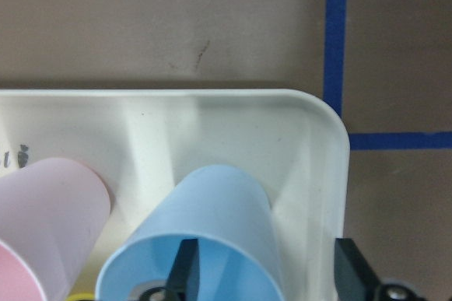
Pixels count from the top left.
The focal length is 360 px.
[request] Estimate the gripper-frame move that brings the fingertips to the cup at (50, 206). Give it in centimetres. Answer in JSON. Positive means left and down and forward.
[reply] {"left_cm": 10.4, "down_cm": -1.7, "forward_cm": 1.4}
